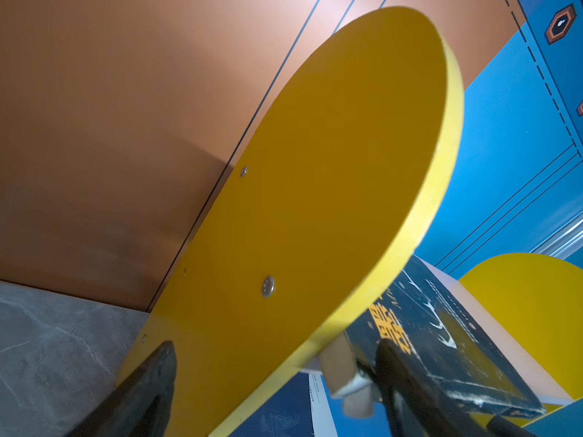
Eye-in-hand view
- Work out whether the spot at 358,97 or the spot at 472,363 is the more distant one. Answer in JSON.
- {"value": "spot at 472,363"}
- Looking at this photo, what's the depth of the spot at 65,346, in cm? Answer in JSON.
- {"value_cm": 37.1}
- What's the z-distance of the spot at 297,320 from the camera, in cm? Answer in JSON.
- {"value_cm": 10.4}
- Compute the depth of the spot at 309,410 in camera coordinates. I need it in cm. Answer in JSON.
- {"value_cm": 31.8}
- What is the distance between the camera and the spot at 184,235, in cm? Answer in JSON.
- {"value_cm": 43.3}
